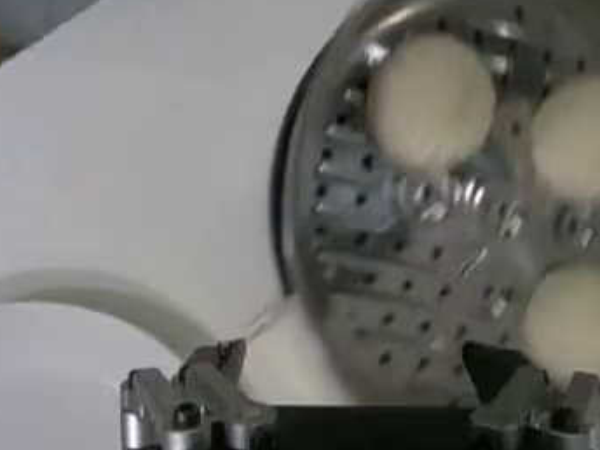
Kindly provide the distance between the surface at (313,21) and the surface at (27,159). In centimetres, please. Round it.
~25 centimetres
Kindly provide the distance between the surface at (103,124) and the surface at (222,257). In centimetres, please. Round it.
~14 centimetres
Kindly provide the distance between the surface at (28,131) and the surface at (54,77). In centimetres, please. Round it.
~5 centimetres
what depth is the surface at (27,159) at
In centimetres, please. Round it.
~45 centimetres
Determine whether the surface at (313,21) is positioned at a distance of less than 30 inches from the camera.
yep
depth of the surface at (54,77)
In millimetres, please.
~455 millimetres
